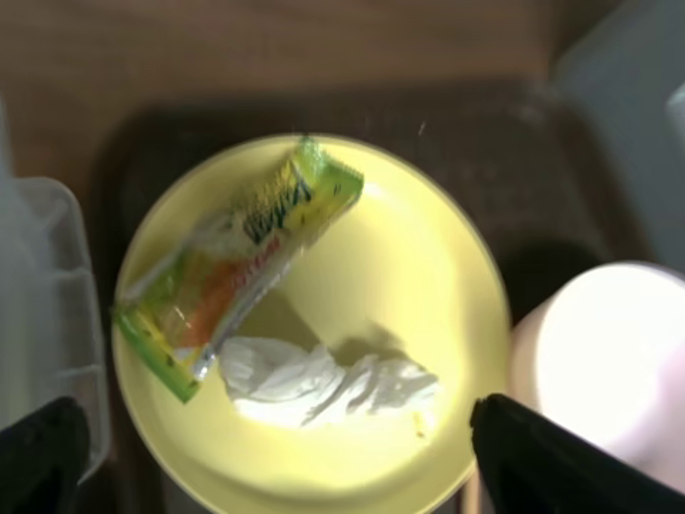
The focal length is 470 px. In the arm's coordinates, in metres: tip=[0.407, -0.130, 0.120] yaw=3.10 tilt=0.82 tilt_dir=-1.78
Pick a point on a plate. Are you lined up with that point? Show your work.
Plate: at (390, 290)
Going straight down, the gripper lands at: (224, 423)
Error right in the image ≈ 0.085 m
Error up in the image ≈ 0.069 m
Image right, in the arm's axes = (cos(yaw), sin(yaw)) = (cos(3.10), sin(3.10)) = (-0.999, 0.042)
Image up, in the arm's axes = (-sin(yaw), cos(yaw)) = (-0.042, -0.999)
Move = error right × image right + error up × image up = 0.085 × (-0.999, 0.042) + 0.069 × (-0.042, -0.999) = (-0.088, -0.065) m
Target = tip + move = (0.407, -0.130) + (-0.088, -0.065) = (0.319, -0.195) m
Length of the move = √((-0.088)² + (-0.065)²) = 0.109 m
Lined up (within 0.02 m)? 0.109 ≥ 0.02, so no
